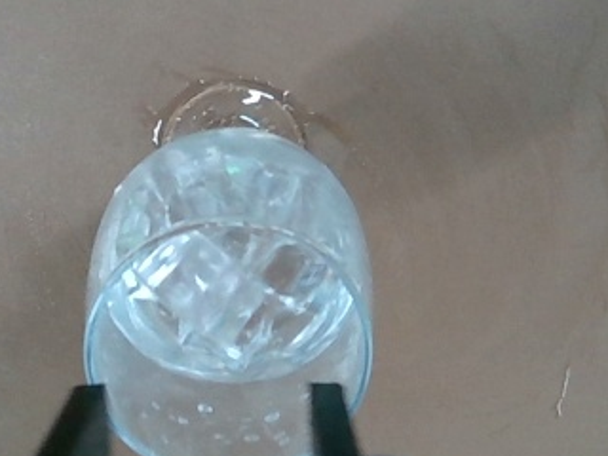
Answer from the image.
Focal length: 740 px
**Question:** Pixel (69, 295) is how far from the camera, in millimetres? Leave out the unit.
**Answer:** 364

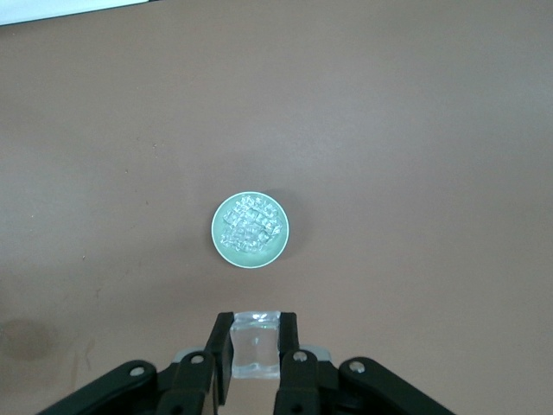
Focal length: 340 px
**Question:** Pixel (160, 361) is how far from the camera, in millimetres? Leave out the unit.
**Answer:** 644

